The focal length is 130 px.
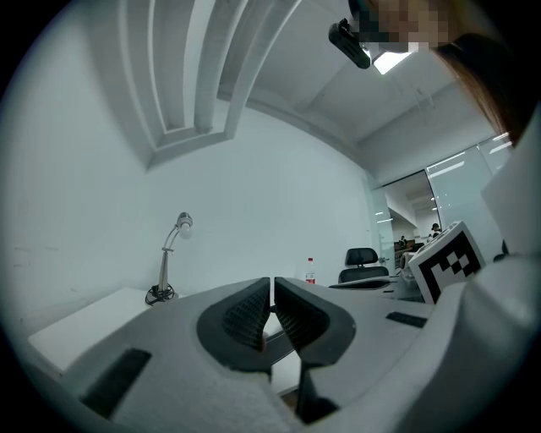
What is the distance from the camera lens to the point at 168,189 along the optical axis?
0.654 meters

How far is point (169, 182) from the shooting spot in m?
0.665

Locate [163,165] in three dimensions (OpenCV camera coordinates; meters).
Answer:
(-0.711, -0.333, 0.665)

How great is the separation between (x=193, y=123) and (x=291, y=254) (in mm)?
1244

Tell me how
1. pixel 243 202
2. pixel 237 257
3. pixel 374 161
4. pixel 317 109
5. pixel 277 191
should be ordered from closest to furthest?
1. pixel 237 257
2. pixel 243 202
3. pixel 277 191
4. pixel 317 109
5. pixel 374 161

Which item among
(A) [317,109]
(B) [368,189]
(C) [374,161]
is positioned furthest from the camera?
(C) [374,161]

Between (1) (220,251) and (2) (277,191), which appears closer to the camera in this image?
(1) (220,251)

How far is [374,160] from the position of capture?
7.079 ft

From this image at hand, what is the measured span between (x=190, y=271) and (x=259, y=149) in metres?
1.020

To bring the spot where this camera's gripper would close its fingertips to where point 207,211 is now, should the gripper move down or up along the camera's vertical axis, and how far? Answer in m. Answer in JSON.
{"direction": "up", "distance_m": 0.081}

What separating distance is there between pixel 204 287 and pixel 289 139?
4.757 feet

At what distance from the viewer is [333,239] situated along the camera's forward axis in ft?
3.581

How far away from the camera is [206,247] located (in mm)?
677

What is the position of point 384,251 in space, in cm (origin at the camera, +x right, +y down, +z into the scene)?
(169.3, 54.1, 150.4)

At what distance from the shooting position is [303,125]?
5.473 ft

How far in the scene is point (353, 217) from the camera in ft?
4.318

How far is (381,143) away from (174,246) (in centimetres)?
363.3

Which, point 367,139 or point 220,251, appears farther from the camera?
point 367,139

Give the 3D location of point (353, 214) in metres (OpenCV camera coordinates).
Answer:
(0.960, -0.014, 1.332)

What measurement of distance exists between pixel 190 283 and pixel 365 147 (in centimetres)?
367.4

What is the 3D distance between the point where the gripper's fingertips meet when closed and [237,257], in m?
0.686

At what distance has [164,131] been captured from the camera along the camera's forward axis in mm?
689

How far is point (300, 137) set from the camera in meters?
1.284

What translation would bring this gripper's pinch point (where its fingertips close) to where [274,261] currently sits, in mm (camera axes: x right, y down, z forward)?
(13, 254, 708)

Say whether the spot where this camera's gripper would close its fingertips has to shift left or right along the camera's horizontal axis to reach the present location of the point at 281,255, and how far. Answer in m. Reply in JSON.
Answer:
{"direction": "right", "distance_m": 0.060}

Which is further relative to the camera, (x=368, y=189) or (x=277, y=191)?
(x=368, y=189)

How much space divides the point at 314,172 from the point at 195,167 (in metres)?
1.042
